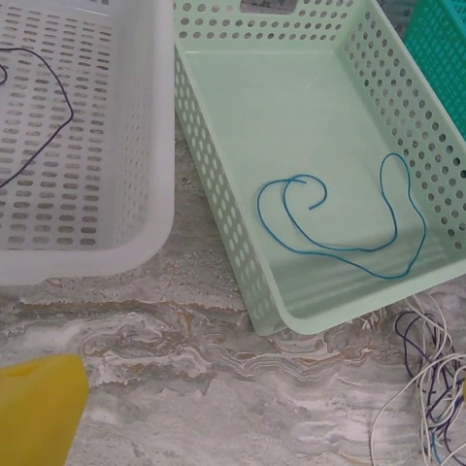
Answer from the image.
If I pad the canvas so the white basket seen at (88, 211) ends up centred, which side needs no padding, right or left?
right
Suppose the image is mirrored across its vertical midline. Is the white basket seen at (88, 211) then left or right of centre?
right
